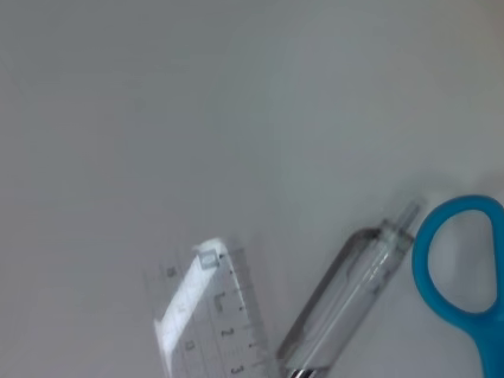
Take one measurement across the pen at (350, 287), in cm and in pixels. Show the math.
True span ≈ 1.6 cm
Edges: (327, 271), (373, 302)
Span in the image = √((373 - 327)² + (302 - 271)²) = 55 px
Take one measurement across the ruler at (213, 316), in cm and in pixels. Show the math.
True span ≈ 2.9 cm
Edges: (156, 334), (257, 304)
Span in the image = √((257 - 156)² + (334 - 304)²) = 105 px
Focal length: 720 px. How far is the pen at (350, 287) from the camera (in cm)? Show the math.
Depth = focal length × true span / span in the image = 720 × 1.6 / 55 = 20.9 cm
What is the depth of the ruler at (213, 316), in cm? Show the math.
Depth = focal length × true span / span in the image = 720 × 2.9 / 105 = 19.9 cm
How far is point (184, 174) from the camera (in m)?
0.22
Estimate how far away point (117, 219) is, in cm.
22.3
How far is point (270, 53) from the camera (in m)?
0.23
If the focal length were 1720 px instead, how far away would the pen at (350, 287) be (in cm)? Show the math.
Depth = focal length × true span / span in the image = 1720 × 1.6 / 55 = 50.0 cm
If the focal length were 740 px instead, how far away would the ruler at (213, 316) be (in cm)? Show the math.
Depth = focal length × true span / span in the image = 740 × 2.9 / 105 = 20.4 cm
